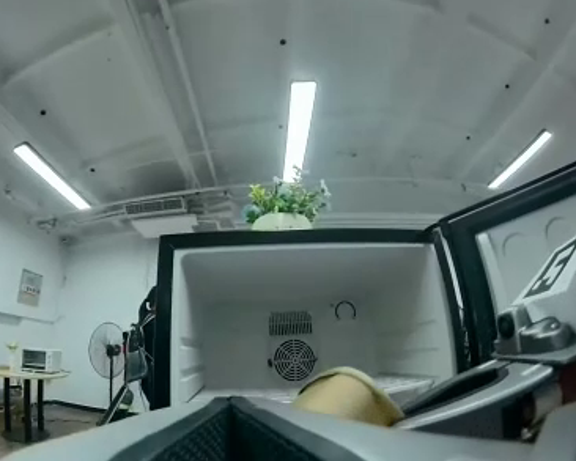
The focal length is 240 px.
What distance is the spot at x=402, y=173 from the camera at?
[A] 9.2 m
[B] 4.3 m
[B] 4.3 m
Range to the spot at x=107, y=326?
[A] 2.5 m
[B] 3.9 m
[A] 2.5 m
Q: distance between the spot at x=107, y=326 and the spot at x=277, y=285?
[A] 3.4 m
[B] 5.3 m
[A] 3.4 m
Under 1 m from the camera, the spot at x=177, y=95?
[A] No
[B] Yes
[A] No
How far away from the viewer does the spot at x=66, y=351 sit?
[A] 1.3 m
[B] 4.2 m
[C] 2.3 m
[C] 2.3 m
The spot at x=221, y=115 vs the spot at x=277, y=285, which is nearer the lens?
[A] the spot at x=221, y=115
[B] the spot at x=277, y=285
[B] the spot at x=277, y=285
Straight-line distance, the spot at x=402, y=173 to the spot at x=2, y=222?
[A] 13.8 m
[B] 65.7 m
[C] 30.1 m
[D] 6.3 m
[D] 6.3 m
